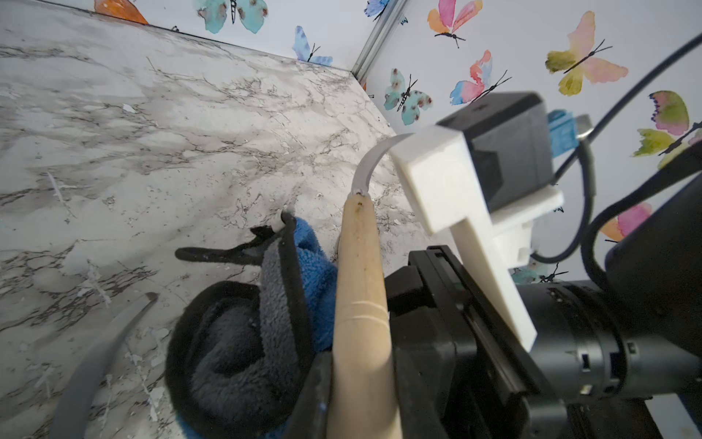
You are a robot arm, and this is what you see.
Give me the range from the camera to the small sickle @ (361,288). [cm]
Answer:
Somewhere near 9.7 cm.
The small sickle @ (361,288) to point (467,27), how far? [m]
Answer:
Roughly 0.664 m.
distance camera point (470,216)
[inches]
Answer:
It's roughly 3.1 in from the lens.
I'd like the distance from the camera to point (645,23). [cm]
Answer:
Estimated at 39.5 cm.
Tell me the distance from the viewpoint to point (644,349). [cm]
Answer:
Depth: 10.1 cm.
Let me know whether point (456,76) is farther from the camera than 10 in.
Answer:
yes
